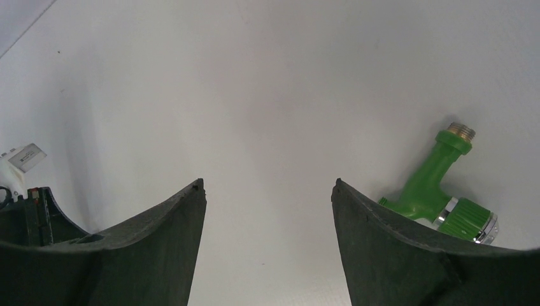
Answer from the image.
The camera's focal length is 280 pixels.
1. How far apart are the bright-green tap @ (439, 191) and the small white tag @ (22, 159) in real space, point to point? Reply in plain English.
I'd say 47.6 cm.
2. Does the small white tag or the bright-green tap sit farther from the camera? Reply in plain English.
I'd go with the small white tag.
3. Tell me how wide the small white tag is. Reply in plain English.
That'd be about 2.4 cm.
